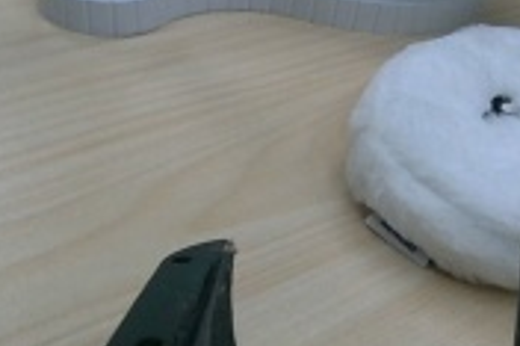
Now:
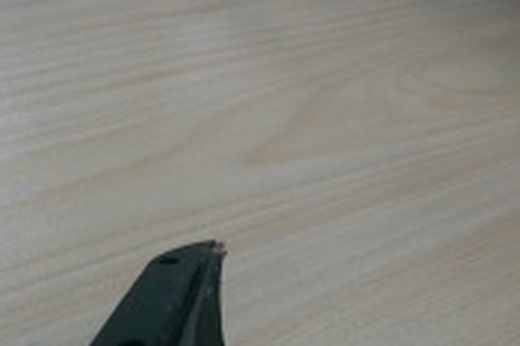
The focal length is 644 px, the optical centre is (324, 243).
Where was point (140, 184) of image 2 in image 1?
[83, 261]
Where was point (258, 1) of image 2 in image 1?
[205, 54]
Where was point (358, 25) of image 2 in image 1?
[305, 73]
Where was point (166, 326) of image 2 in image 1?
on the gripper
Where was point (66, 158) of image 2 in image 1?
[9, 237]
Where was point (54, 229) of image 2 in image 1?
out of view
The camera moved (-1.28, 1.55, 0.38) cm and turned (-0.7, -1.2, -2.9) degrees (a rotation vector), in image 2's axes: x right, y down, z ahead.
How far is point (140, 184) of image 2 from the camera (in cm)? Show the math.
Same point in image 1: (83, 261)
Lens distortion: small
Corrected for the turn = (83, 261) rotated by (0.7, 1.2, 2.9) degrees = (98, 241)
Disparity in y = 241 - 184 = 57 px
Pixels from centre = 241 - 243 = -2 px
Depth = (focal length * move down - pixels from centre * move ahead) / disparity = (644 * 1.55 - (-2) * 0.38) / 57 = (998.2 - (-0.76)) / 57 = 998.96 / 57 = 17.5 cm
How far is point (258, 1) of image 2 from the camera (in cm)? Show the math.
Same point in image 1: (205, 54)
Lens distortion: small
Corrected for the turn = (205, 54) rotated by (0.7, 1.2, 2.9) degrees = (228, 41)
Disparity in y = 41 - 1 = 40 px
Pixels from centre = 41 - 243 = -202 px
Depth = (focal length * move down - pixels from centre * move ahead) / disparity = (644 * 1.55 - (-202) * 0.38) / 40 = (998.2 - (-76.76)) / 40 = 1074.96 / 40 = 26.9 cm
